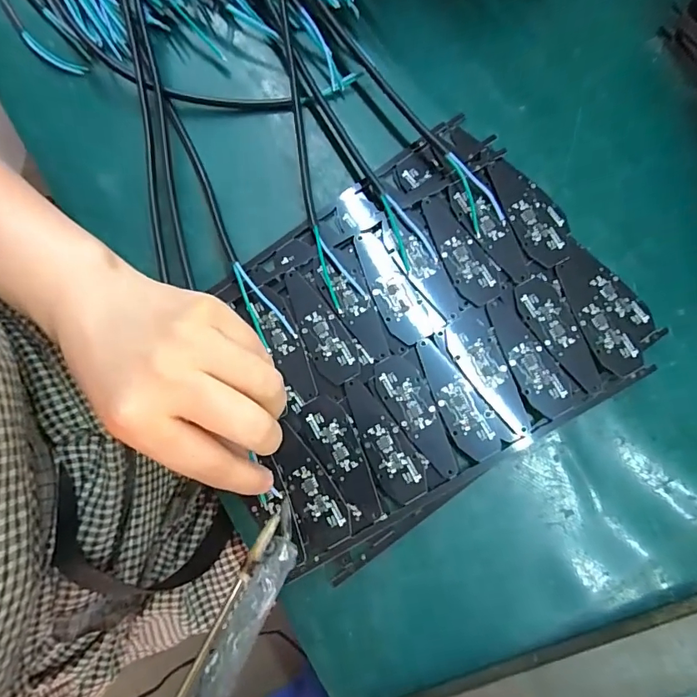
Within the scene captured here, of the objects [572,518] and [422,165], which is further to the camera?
[422,165]

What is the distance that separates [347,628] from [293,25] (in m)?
0.350

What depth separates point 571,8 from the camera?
0.303 meters

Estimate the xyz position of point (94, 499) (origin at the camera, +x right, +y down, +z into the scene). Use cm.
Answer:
(-15.8, 9.4, 29.1)

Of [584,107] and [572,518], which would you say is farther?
[584,107]

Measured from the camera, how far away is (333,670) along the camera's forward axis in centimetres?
23.4

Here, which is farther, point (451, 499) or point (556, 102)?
point (556, 102)

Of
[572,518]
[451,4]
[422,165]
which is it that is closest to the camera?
[572,518]

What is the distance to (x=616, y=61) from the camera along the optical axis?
0.291m

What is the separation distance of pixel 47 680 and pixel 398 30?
489mm

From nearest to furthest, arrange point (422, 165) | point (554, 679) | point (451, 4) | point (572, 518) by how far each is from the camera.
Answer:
point (554, 679) < point (572, 518) < point (422, 165) < point (451, 4)

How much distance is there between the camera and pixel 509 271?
0.844 feet

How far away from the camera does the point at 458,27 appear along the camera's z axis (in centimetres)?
30.3

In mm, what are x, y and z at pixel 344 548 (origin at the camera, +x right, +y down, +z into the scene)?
(-2, 99, 232)

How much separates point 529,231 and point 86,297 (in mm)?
229

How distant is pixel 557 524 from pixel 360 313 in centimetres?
15.0

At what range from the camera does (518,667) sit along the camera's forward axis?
219 mm

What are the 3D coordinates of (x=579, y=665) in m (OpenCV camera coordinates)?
(0.106, 0.145, 0.214)

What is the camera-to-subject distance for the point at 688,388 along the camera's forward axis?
251 millimetres

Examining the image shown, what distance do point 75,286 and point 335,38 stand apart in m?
0.214

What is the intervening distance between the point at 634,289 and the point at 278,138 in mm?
225

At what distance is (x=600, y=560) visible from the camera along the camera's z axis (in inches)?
9.30

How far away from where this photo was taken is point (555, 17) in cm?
30.3
